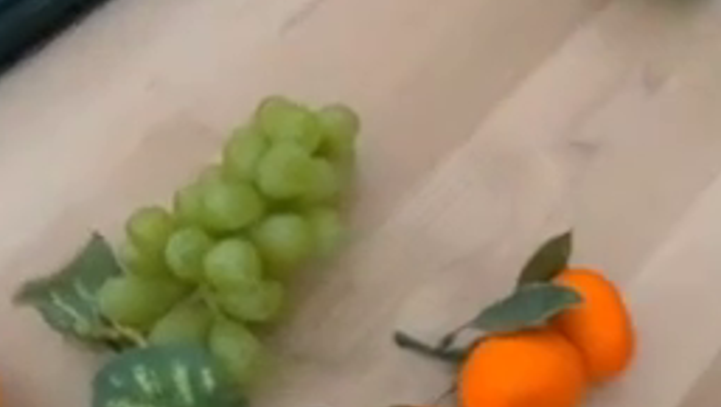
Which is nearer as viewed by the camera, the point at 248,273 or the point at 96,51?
the point at 248,273

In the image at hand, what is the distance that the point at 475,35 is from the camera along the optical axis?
423 mm

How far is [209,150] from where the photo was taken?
0.402m

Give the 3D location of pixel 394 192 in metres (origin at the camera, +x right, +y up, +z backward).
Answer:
(0.016, 0.004, -0.390)

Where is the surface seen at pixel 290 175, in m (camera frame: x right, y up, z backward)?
(-0.022, 0.009, -0.334)

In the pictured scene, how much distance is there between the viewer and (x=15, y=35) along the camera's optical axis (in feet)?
1.369

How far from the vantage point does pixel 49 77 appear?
42.0 centimetres

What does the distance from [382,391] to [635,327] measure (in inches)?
4.11

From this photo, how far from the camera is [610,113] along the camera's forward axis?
0.402 meters

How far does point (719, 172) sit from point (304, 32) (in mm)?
194

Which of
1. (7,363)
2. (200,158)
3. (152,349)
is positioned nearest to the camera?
(152,349)

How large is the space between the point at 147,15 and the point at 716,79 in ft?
0.833

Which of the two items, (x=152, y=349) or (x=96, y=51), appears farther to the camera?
(x=96, y=51)

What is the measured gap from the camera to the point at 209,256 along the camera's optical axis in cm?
32.2

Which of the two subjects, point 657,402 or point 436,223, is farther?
point 436,223

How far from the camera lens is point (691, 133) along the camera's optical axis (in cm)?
39.5

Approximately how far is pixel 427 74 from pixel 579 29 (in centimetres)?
7.5

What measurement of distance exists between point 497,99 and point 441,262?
0.270 feet

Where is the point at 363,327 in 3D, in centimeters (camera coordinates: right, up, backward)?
(0.2, -4.8, -36.3)

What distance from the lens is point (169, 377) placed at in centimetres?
31.4

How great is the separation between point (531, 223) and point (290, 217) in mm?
105

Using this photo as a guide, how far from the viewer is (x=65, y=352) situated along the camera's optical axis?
366 mm

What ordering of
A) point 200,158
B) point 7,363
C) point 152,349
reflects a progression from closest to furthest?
point 152,349, point 7,363, point 200,158
